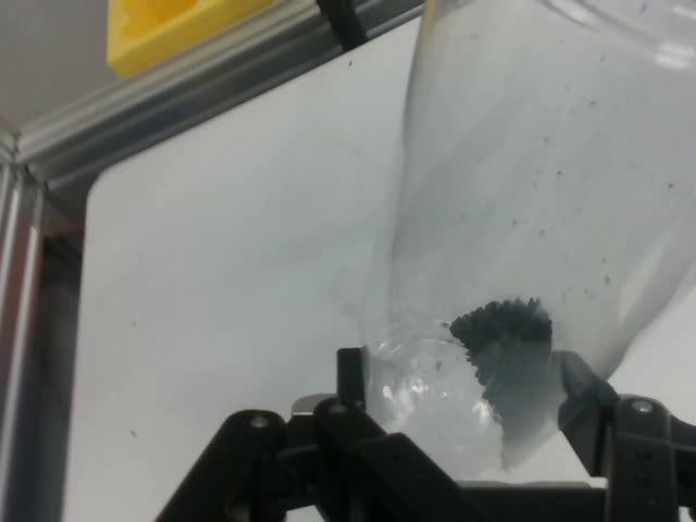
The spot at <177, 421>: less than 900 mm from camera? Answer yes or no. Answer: yes
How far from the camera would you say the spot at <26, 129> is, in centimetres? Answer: approx. 77.4 cm
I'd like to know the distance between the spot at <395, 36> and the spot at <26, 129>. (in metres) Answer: approx. 0.480 m
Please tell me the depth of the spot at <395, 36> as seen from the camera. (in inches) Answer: approx. 20.8 in
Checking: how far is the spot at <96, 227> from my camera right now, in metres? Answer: approx. 0.553 m
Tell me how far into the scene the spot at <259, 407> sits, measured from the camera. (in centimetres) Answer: approx. 38.9 cm
